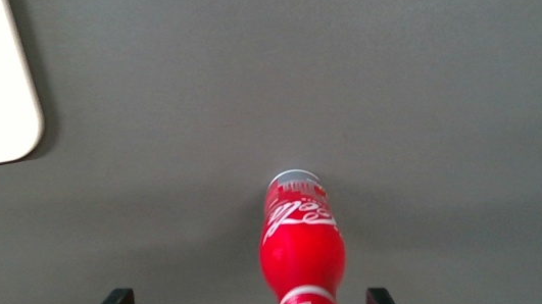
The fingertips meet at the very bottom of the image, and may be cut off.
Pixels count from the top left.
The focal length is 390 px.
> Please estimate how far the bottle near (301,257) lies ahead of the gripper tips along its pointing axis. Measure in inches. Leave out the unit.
1.4
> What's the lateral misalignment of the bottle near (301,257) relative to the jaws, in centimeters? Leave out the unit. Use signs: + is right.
2.4
